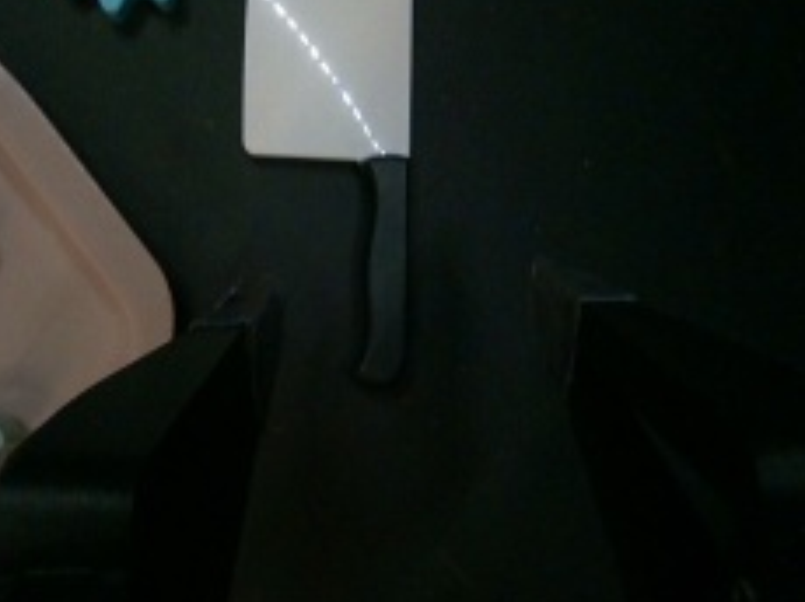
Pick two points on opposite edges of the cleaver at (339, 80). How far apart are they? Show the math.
Real span ≈ 5.6 cm
Edge pixels: (247, 78), (408, 82)
Apparent span = √((408 − 247)² + (82 − 78)²) = 161 px
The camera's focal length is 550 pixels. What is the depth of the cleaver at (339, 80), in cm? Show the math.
Depth = focal length × real span / apparent span = 550 × 5.6 / 161 = 19.1 cm
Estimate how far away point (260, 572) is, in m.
0.182
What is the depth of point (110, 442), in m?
0.076
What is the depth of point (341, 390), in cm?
18.8
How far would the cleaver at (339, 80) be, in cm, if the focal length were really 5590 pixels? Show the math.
Depth = focal length × real span / apparent span = 5590 × 5.6 / 161 = 194.4 cm
